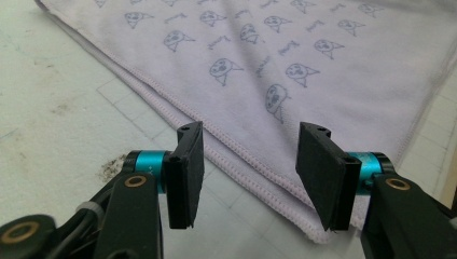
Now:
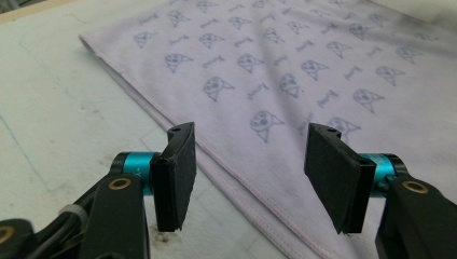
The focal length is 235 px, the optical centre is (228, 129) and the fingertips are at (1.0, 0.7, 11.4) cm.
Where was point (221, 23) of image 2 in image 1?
out of view
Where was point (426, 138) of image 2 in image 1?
[381, 79]
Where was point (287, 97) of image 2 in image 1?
[247, 47]
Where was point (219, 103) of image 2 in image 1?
[178, 53]
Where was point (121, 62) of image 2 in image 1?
[77, 19]
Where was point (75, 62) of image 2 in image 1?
[29, 22]
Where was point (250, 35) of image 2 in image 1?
out of view
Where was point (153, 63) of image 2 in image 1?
[112, 20]
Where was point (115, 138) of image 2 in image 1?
[70, 89]
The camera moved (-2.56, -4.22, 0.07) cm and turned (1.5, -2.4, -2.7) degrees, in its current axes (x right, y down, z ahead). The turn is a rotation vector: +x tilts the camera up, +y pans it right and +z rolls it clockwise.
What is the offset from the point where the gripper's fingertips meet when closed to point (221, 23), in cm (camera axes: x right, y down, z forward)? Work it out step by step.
Match in image 1: out of view, so can't triangulate
Depth ≈ 30.8 cm
Right of the camera = (x − centre x) × depth ÷ focal length = (221 − 228) × 30.8 ÷ 235 = -0.9 cm
Down from the camera = (y − centre y) × depth ÷ focal length = (23 − 129) × 30.8 ÷ 235 = -13.9 cm
From the fingertips = (right, down, depth) − fingertips = (-0.9, -13.9, 30.8) − (1.0, 0.7, 11.4) = (-1.9, -14.6, 19.4) cm
Between the fingers? no
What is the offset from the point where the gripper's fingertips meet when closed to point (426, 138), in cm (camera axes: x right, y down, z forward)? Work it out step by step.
Match in image 1: (381, 79)
Lens distortion: small
Without the rotation = (381, 79) rotated by (-1.5, 2.4, 2.7) degrees = (397, 92)
Parallax in y = 92 − 138 = -46 px
Pixels from centre = 92 − 129 = -37 px
Depth = (focal length × move down − pixels from centre × move ahead) ÷ parallax = (235 × (-4.22) − (-37) × 0.07) ÷ (-46) = (-991.7 − (-2.59)) ÷ (-46) = -989.11 ÷ (-46) = 21.5 cm
Right of the camera ≈ 18.3 cm
Down from the camera ≈ 0.8 cm
From the fingertips = (right, down, depth) − fingertips = (18.3, 0.8, 21.5) − (1.0, 0.7, 11.4) = (17.3, 0.1, 10.1) cm
Between the fingers? no
